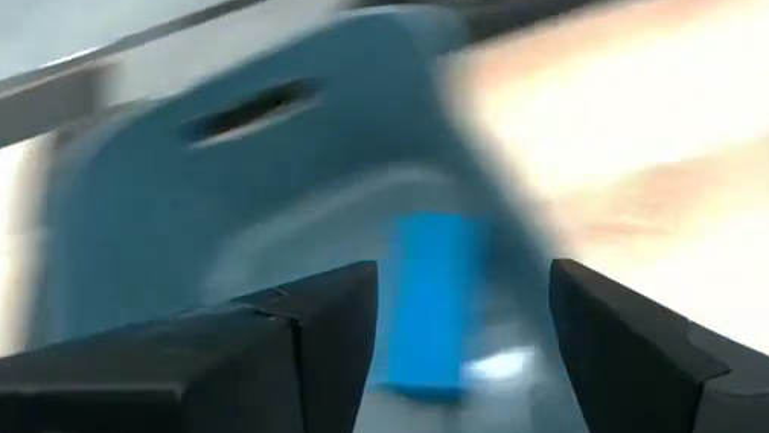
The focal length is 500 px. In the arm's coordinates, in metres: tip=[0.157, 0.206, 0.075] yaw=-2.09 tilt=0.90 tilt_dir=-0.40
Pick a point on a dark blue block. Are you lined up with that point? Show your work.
Dark blue block: at (428, 299)
Where the gripper would land, going straight down: (480, 370)
Error right in the image ≈ -0.016 m
Error up in the image ≈ 0.021 m
Image right, in the arm's axes = (cos(yaw), sin(yaw)) = (cos(-2.09), sin(-2.09)) = (-0.496, -0.868)
Image up, in the arm's axes = (-sin(yaw), cos(yaw)) = (0.868, -0.496)
Move = error right × image right + error up × image up = -0.016 × (-0.496, -0.868) + 0.021 × (0.868, -0.496) = (0.026, 0.003) m
Target = tip + move = (0.157, 0.206) + (0.026, 0.003) = (0.183, 0.209) m
Length of the move = √(0.026² + 0.003²) = 0.026 m
Lined up (within 0.02 m)? 0.026 ≥ 0.02, so no
